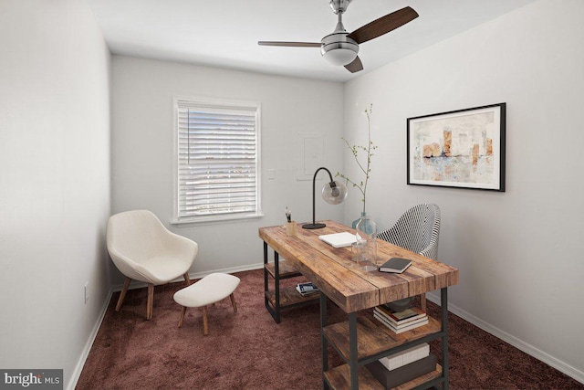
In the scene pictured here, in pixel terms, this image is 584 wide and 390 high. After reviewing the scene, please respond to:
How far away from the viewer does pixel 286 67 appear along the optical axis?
3629mm

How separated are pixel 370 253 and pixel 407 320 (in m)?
0.43

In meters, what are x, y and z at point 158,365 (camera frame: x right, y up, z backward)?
(-0.92, -1.17, -2.06)

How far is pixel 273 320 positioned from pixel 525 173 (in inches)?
91.2

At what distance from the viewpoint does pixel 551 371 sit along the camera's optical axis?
201 cm

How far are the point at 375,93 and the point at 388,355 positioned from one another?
10.1 feet

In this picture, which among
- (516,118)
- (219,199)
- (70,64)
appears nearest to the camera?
(70,64)

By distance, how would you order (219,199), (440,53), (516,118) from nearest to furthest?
1. (516,118)
2. (440,53)
3. (219,199)

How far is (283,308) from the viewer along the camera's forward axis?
2.61 metres

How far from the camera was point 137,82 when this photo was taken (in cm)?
333

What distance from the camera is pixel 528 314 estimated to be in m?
2.24

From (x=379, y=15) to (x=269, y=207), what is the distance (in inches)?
97.9

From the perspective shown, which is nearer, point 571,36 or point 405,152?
point 571,36

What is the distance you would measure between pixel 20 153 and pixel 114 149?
2190 millimetres

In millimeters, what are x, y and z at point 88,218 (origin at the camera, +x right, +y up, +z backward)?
(-1559, -181, -2295)

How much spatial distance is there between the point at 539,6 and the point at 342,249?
7.23 feet

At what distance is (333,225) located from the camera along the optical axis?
9.57ft

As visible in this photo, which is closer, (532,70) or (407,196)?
(532,70)

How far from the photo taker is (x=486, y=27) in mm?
2461

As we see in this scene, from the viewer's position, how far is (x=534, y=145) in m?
2.18

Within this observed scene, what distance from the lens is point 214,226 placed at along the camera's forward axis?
148 inches

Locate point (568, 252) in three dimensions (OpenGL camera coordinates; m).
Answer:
(1.86, -0.39, -2.01)
